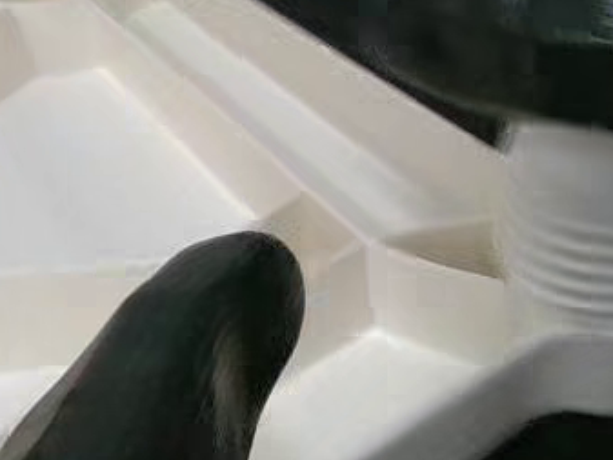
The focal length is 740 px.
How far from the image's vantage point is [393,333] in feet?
0.619

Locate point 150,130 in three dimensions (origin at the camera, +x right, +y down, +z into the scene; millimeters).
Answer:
(-58, -38, 294)

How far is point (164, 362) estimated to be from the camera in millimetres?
69

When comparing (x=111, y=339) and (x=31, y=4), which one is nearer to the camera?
(x=111, y=339)

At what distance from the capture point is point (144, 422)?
65 millimetres

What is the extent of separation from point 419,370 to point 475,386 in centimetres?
3.1

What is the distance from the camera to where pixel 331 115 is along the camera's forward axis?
0.273 meters

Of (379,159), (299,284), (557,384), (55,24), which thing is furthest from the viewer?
(55,24)

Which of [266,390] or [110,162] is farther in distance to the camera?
[110,162]

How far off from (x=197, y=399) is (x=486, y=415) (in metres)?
0.105

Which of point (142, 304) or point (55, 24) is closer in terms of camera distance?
point (142, 304)

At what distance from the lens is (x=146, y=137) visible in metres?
0.291

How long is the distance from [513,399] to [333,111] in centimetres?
14.2

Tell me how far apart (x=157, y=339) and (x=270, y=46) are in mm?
244

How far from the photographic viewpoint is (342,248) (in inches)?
7.75

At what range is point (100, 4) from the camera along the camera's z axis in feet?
1.155

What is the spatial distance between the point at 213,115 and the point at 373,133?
0.056 m

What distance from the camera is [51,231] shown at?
0.827 ft

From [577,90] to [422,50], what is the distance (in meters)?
0.026

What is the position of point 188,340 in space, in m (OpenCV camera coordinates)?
(-0.011, 0.010, 0.071)

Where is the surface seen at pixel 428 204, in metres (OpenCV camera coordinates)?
(0.038, -0.008, 0.230)

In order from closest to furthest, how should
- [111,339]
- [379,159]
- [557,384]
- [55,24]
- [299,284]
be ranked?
[111,339], [299,284], [557,384], [379,159], [55,24]

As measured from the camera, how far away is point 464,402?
0.496ft
